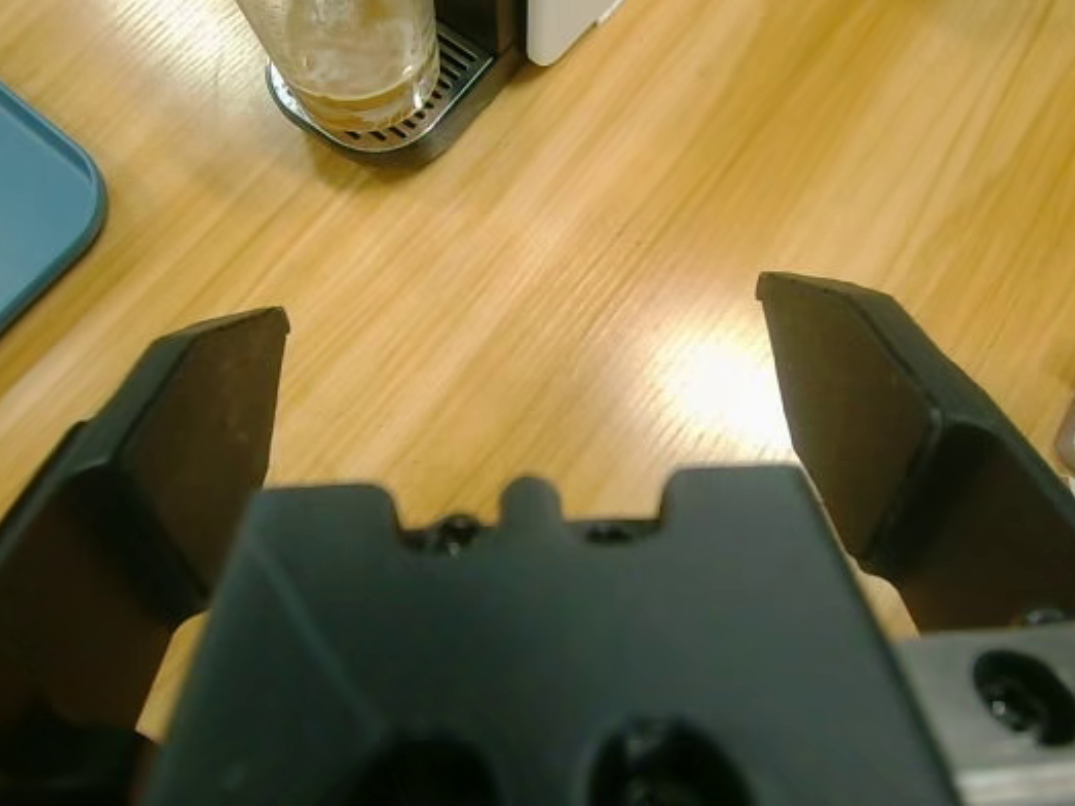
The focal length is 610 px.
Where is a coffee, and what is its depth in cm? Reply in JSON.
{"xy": [352, 77], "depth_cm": 22.4}
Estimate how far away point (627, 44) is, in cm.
30.0
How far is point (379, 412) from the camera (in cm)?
24.7
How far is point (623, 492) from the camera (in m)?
0.24
